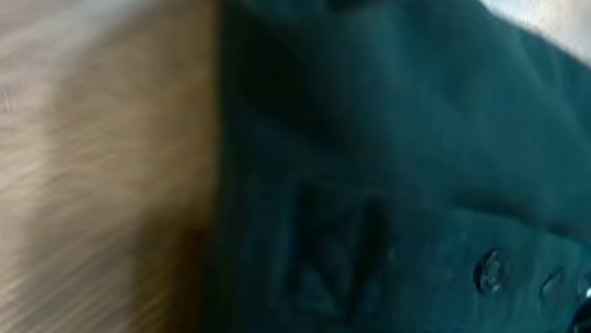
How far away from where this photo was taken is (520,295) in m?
0.184

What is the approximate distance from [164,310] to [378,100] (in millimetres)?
84

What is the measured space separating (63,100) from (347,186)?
7.4cm

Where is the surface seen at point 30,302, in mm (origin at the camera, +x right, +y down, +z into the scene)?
(-64, 34, 151)

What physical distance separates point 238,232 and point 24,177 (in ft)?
0.173

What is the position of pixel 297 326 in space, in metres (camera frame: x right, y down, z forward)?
(0.001, 0.042, 0.154)

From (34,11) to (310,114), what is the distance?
0.234 ft

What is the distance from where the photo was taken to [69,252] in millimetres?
156

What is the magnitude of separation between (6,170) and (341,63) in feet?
0.288

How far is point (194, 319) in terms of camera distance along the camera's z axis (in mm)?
174

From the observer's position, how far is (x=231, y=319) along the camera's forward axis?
0.510 feet

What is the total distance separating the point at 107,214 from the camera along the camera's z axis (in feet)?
0.529

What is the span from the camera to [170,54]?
0.171m

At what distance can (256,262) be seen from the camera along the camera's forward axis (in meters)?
0.157

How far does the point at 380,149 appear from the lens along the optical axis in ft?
0.537

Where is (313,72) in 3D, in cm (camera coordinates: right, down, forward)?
(0.6, -2.5, 16.6)

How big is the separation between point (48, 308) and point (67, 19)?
7.2cm

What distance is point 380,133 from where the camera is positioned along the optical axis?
16.5cm
